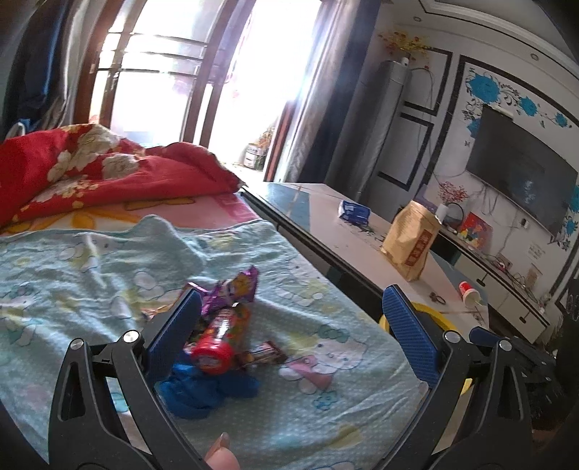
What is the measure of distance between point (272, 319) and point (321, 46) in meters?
2.103

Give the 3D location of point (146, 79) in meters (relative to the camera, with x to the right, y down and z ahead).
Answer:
(-0.939, -0.993, 0.978)

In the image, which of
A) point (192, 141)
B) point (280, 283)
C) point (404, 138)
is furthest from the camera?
point (404, 138)

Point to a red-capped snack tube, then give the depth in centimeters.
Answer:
(222, 336), 17.2 centimeters

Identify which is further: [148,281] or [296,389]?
[148,281]

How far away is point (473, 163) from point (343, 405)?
2.290m

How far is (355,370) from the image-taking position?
0.216m

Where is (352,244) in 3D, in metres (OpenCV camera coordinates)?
(0.244, 0.055, 0.840)

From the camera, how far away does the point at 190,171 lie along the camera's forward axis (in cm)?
49.1

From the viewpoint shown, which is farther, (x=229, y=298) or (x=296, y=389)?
(x=229, y=298)

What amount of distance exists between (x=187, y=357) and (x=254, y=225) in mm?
300

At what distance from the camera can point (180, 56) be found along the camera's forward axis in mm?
1016

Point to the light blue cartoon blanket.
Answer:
(318,365)

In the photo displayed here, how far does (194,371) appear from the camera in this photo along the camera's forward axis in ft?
0.478

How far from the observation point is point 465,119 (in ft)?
4.939

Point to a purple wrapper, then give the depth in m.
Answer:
(237,289), 0.223 m

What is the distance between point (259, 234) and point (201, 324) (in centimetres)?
22.0

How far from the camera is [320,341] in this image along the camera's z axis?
0.249m

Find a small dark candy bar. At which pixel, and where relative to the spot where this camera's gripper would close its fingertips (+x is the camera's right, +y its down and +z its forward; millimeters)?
(264, 353), offset (-24, 84, 62)

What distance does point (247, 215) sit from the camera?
1.600ft

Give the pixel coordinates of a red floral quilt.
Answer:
[98, 170]

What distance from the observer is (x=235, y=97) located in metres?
2.004
